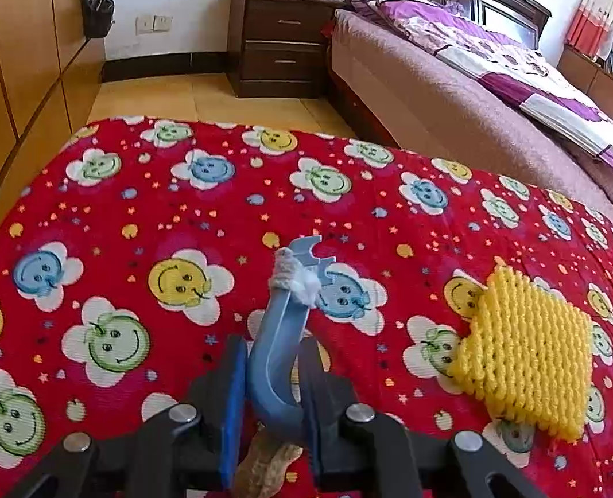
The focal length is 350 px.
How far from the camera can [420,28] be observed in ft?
3.79

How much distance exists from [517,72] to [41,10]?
170.3cm

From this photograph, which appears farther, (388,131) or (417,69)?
(388,131)

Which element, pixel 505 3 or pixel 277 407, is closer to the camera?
pixel 277 407

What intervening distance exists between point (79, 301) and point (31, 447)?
69 millimetres

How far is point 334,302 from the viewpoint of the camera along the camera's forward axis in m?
0.16

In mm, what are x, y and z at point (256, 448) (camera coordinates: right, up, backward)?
(-15, -64, -100)

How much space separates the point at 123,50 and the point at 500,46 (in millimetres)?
1944

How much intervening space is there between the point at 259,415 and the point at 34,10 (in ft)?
3.07

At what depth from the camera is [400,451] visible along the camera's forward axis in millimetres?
64

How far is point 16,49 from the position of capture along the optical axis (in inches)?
17.43

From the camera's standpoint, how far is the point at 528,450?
0.12 meters

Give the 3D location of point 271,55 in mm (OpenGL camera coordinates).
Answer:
(-137, 850, -1378)

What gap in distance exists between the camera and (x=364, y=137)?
131.7cm

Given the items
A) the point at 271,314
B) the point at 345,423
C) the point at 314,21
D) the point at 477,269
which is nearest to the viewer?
the point at 345,423

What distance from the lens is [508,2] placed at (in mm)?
1718

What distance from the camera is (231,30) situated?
1420 mm

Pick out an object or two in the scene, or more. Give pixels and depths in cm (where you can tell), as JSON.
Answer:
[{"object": "red tablecloth", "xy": [143, 197], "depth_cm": 18.3}, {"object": "yellow knitted square", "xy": [530, 356], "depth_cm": 13.7}, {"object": "bed", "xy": [498, 66]}]
